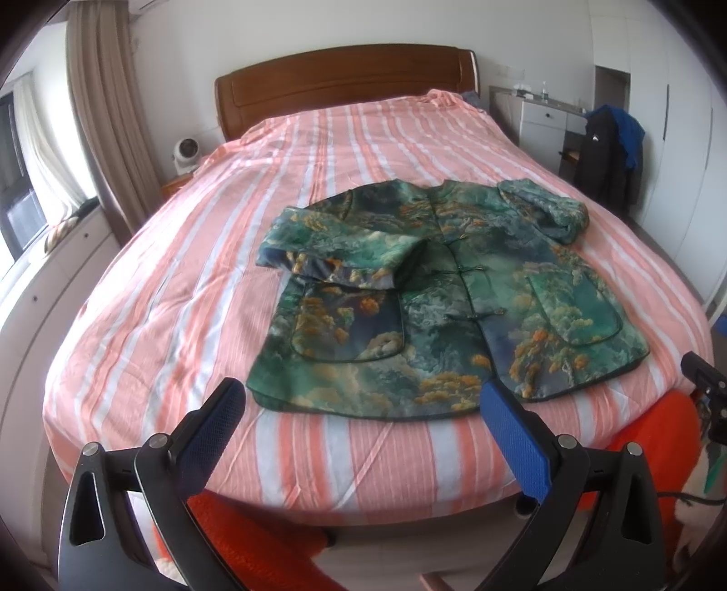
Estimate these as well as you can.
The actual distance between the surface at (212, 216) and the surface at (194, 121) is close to 63.8 in.
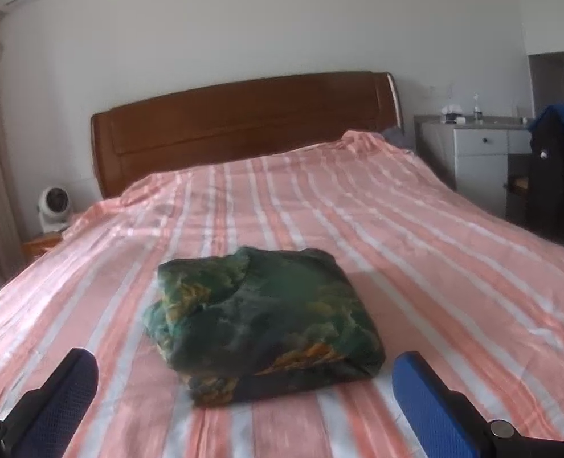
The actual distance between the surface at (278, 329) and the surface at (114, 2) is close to 86.5 in.
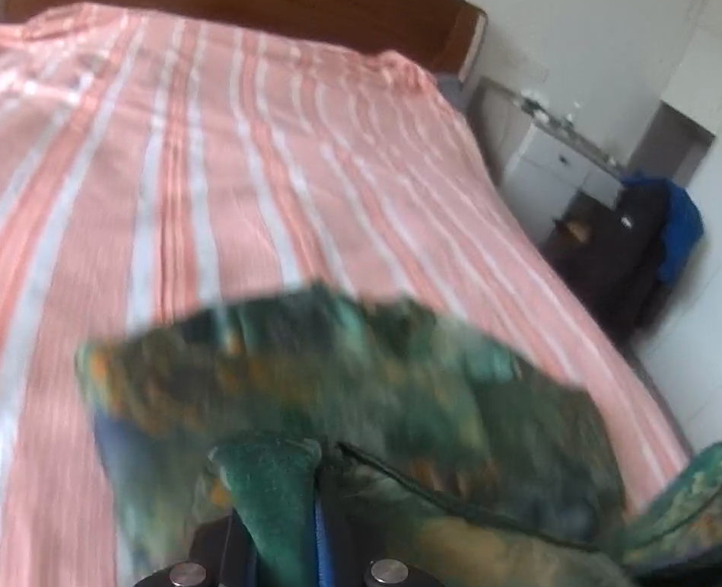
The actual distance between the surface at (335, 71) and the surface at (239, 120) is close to 24.6 in.
